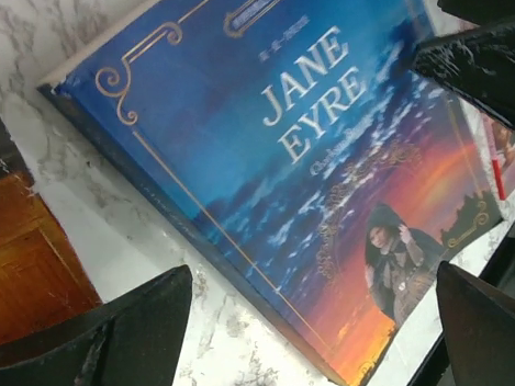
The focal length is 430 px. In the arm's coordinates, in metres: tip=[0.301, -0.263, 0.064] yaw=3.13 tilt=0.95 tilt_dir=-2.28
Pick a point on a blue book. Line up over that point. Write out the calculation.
Blue book: pixel (256, 98)
Going straight down, the gripper lands at: (258, 253)
Gap right in the picture ≈ -0.002 m
Gap up in the picture ≈ 0.060 m
Picture right, in the arm's axes = (cos(yaw), sin(yaw)) = (cos(3.13), sin(3.13)) = (-1.000, 0.012)
Picture up, in the arm's axes = (-sin(yaw), cos(yaw)) = (-0.012, -1.000)
Move = gap right · picture right + gap up · picture up = -0.002 · (-1.000, 0.012) + 0.060 · (-0.012, -1.000) = (0.001, -0.060) m
New position = tip + move = (0.301, -0.263) + (0.001, -0.060) = (0.302, -0.323) m
Distance to move = √(0.001² + (-0.060)²) = 0.060 m
Lined up before the move (within 0.02 m)? 0.060 ≥ 0.02, so no
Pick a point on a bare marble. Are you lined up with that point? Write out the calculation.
Bare marble: pixel (31, 9)
Going straight down, the gripper lands at: (258, 253)
Gap right in the picture ≈ -0.065 m
Gap up in the picture ≈ 0.084 m
Picture right, in the arm's axes = (cos(yaw), sin(yaw)) = (cos(3.13), sin(3.13)) = (-1.000, 0.012)
Picture up, in the arm's axes = (-sin(yaw), cos(yaw)) = (-0.012, -1.000)
Move = gap right · picture right + gap up · picture up = -0.065 · (-1.000, 0.012) + 0.084 · (-0.012, -1.000) = (0.064, -0.085) m
New position = tip + move = (0.301, -0.263) + (0.064, -0.085) = (0.365, -0.348) m
Distance to move = √(0.064² + (-0.085)²) = 0.106 m
Lined up (within 0.02 m)? 0.106 ≥ 0.02, so no
